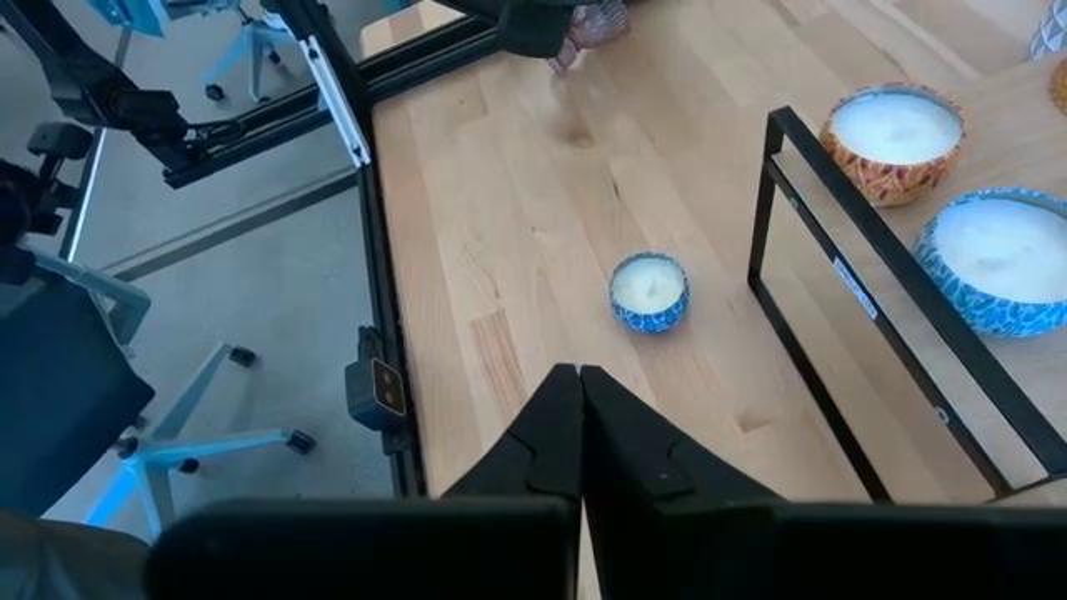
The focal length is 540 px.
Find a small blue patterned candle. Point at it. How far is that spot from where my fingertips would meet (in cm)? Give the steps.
Where the fingertips would meet: at (583, 389), depth ≈ 10.9 cm
Small blue patterned candle: at (651, 284), depth ≈ 42.9 cm
Forward = object depth − fingertip depth = 42.9 − 10.9 = 32.0 cm
Right of the fingertips ≈ 8.4 cm
Down from the fingertips ≈ -2.9 cm
Straight-line distance = √(forward² + right² + down²) = √(32.0² + 8.4² + (-2.9)²) = 33.2 cm
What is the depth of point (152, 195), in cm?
224.4
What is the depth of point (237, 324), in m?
1.730
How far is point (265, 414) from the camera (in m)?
1.521
